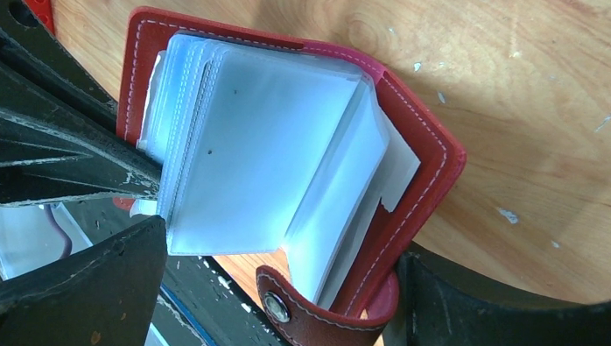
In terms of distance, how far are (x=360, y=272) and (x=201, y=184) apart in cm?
6.2

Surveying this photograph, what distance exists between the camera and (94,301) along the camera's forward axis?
0.09 metres

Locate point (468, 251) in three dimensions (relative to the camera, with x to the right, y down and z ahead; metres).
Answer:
(0.061, 0.029, 0.143)

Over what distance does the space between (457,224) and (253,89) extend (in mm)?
90

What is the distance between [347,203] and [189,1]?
0.15 metres

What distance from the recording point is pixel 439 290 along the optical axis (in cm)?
8.1

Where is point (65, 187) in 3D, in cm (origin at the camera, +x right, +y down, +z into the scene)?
(-10.0, 0.6, 14.9)

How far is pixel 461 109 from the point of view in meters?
0.13

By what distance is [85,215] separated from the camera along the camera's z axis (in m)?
0.36

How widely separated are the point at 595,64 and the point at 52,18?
1.207ft

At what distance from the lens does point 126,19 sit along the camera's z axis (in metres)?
0.24

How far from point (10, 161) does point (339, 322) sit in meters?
0.13

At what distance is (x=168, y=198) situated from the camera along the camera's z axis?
0.434ft

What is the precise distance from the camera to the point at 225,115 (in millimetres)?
119

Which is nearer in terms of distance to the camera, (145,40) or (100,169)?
(145,40)

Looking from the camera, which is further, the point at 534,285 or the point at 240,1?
the point at 240,1

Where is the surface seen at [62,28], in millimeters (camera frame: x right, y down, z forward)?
(-203, -121, 300)

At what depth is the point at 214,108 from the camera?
0.12 meters

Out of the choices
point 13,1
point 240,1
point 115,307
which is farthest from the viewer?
point 240,1

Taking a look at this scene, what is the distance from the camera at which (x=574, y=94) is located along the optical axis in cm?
11.4

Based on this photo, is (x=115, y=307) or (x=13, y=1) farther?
(x=13, y=1)

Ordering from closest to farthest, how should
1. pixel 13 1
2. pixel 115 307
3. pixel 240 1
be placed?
1. pixel 115 307
2. pixel 13 1
3. pixel 240 1
